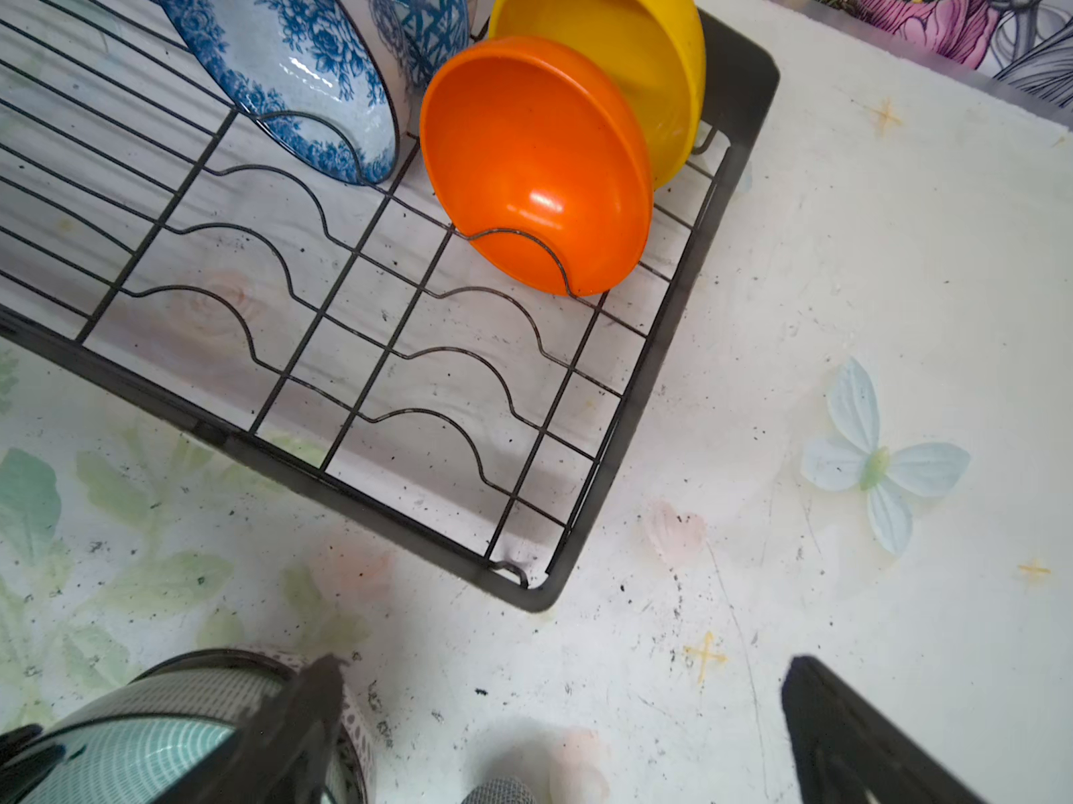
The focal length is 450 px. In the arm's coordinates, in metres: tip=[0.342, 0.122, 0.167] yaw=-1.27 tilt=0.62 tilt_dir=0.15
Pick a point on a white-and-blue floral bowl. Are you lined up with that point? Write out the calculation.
White-and-blue floral bowl: at (296, 69)
Where the gripper would land, going straight down: (536, 594)
Gap right in the picture ≈ -0.127 m
Gap up in the picture ≈ 0.250 m
Picture right, in the arm's axes = (cos(yaw), sin(yaw)) = (cos(-1.27), sin(-1.27)) = (0.296, -0.955)
Picture up, in the arm's axes = (-sin(yaw), cos(yaw)) = (0.955, 0.296)
Move = gap right × picture right + gap up × picture up = -0.127 × (0.296, -0.955) + 0.250 × (0.955, 0.296) = (0.201, 0.195) m
New position = tip + move = (0.342, 0.122) + (0.201, 0.195) = (0.543, 0.317) m
Length of the move = √(0.201² + 0.195²) = 0.280 m
Lined up (within 0.02 m)? 0.280 ≥ 0.02, so no
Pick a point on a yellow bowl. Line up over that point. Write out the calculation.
Yellow bowl: at (636, 49)
Where the gripper would land, going straight down: (536, 594)
Gap right in the picture ≈ 0.045 m
Gap up in the picture ≈ 0.229 m
Picture right, in the arm's axes = (cos(yaw), sin(yaw)) = (cos(-1.27), sin(-1.27)) = (0.296, -0.955)
Picture up, in the arm's axes = (-sin(yaw), cos(yaw)) = (0.955, 0.296)
Move = gap right × picture right + gap up × picture up = 0.045 × (0.296, -0.955) + 0.229 × (0.955, 0.296) = (0.232, 0.025) m
New position = tip + move = (0.342, 0.122) + (0.232, 0.025) = (0.574, 0.147) m
Length of the move = √(0.232² + 0.025²) = 0.233 m
Lined up to begin with (within 0.02 m)? 0.233 ≥ 0.02, so no
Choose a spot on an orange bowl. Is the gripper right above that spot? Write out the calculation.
Orange bowl: at (539, 166)
Where the gripper would land, going straight down: (536, 594)
Gap right in the picture ≈ 0.001 m
Gap up in the picture ≈ 0.189 m
Picture right, in the arm's axes = (cos(yaw), sin(yaw)) = (cos(-1.27), sin(-1.27)) = (0.296, -0.955)
Picture up, in the arm's axes = (-sin(yaw), cos(yaw)) = (0.955, 0.296)
Move = gap right × picture right + gap up × picture up = 0.001 × (0.296, -0.955) + 0.189 × (0.955, 0.296) = (0.181, 0.055) m
New position = tip + move = (0.342, 0.122) + (0.181, 0.055) = (0.523, 0.177) m
Length of the move = √(0.181² + 0.055²) = 0.189 m
Lined up (within 0.02 m)? 0.189 ≥ 0.02, so no
